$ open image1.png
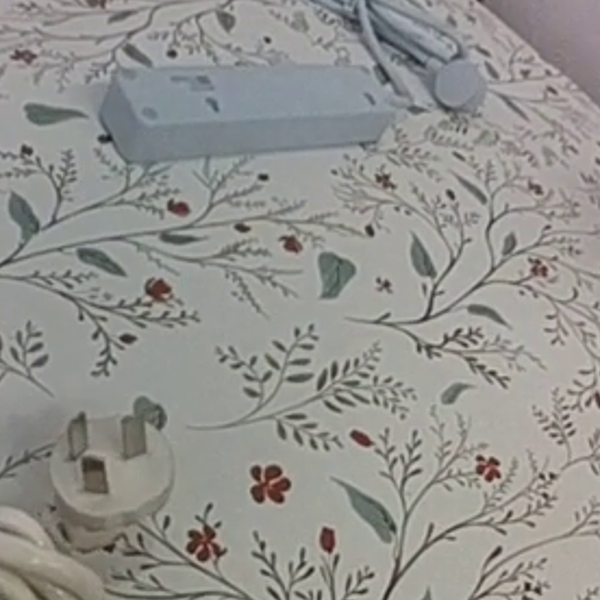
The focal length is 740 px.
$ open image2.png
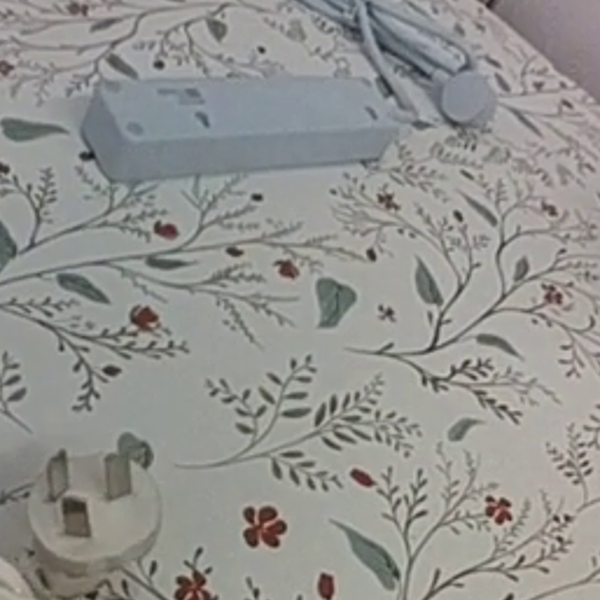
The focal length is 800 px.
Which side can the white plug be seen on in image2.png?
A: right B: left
B

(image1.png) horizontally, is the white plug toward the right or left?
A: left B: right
A

